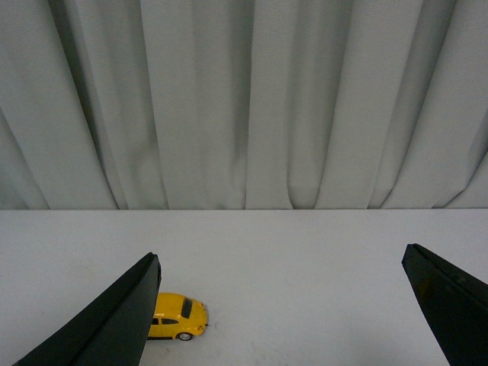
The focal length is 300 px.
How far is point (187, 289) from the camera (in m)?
0.413
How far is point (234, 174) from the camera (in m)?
0.517
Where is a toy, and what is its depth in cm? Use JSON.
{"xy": [179, 316], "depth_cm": 33.0}
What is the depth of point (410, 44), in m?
0.375
